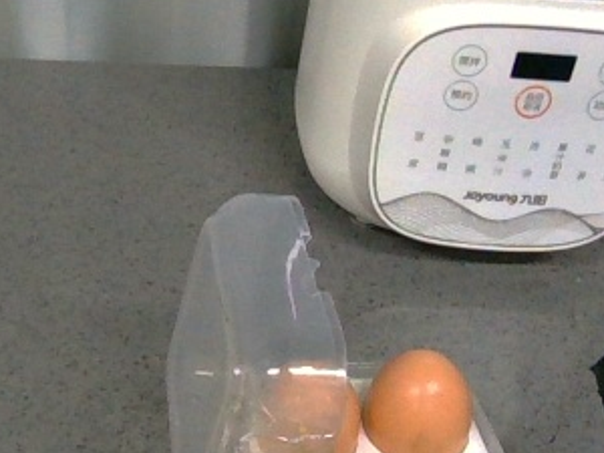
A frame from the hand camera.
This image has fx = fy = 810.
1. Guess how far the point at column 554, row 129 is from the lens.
Roughly 427 millimeters from the viewpoint.
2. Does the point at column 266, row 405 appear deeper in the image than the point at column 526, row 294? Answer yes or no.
No
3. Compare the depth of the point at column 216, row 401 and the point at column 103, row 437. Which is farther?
Probably the point at column 103, row 437.
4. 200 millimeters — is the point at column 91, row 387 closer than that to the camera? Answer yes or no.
No
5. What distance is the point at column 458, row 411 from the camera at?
About 326 millimeters from the camera.
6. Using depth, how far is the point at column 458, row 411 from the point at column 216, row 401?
Just about 129 millimeters.
